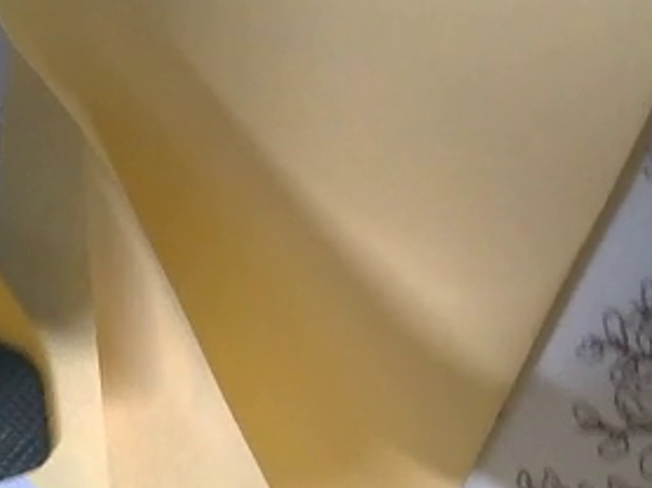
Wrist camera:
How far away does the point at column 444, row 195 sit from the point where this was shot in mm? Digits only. 100
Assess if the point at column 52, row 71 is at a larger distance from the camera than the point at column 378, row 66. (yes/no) yes
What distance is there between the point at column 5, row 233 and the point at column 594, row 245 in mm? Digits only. 114
